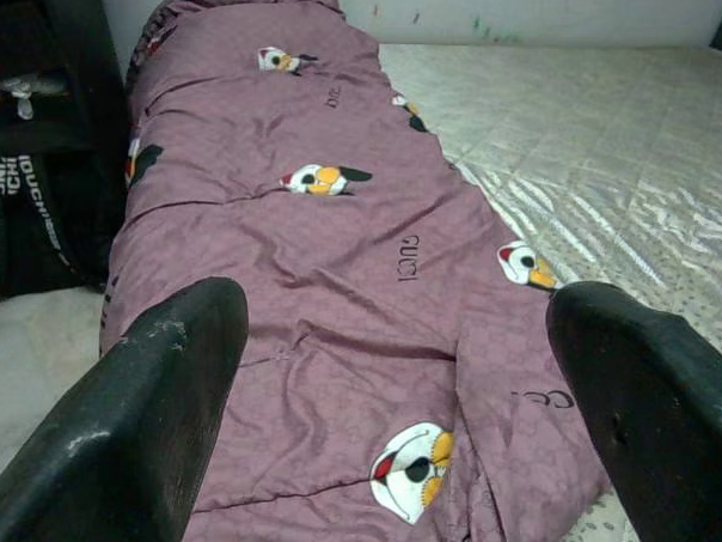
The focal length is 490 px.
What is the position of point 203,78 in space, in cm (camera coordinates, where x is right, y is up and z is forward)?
(-30.3, 37.2, 94.6)

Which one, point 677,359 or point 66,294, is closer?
point 677,359

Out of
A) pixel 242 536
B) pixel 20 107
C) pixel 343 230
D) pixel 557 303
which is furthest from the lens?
pixel 20 107

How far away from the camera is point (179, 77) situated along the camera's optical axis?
3.088 feet

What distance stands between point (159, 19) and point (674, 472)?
1.340m

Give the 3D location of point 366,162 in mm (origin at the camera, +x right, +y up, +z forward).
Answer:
(9, 173, 777)

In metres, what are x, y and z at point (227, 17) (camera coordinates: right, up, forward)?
(-0.296, 0.564, 1.088)

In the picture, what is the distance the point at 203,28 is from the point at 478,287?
0.872 meters

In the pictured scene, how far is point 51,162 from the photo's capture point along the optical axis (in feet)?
3.101

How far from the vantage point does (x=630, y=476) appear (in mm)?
73

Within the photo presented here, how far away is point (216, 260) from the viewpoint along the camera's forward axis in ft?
1.877

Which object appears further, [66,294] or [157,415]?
[66,294]

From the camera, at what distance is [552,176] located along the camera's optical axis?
0.834 metres

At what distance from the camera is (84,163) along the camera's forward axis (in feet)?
3.210

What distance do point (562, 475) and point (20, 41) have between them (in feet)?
3.521

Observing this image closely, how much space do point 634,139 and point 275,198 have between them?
767mm

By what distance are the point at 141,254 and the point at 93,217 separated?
0.536m

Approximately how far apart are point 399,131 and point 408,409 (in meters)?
0.571

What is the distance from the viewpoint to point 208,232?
0.614 m

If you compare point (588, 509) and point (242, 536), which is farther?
point (588, 509)

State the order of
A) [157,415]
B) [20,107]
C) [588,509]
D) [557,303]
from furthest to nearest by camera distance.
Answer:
[20,107], [588,509], [557,303], [157,415]

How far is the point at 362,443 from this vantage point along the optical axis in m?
0.394

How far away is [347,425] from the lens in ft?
1.339
